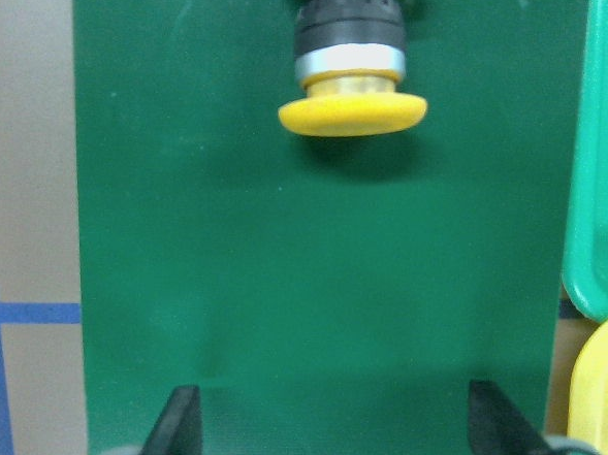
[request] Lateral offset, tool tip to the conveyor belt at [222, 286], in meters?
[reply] left: 0.035 m
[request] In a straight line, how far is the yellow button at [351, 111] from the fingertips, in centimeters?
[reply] roughly 9.7 cm
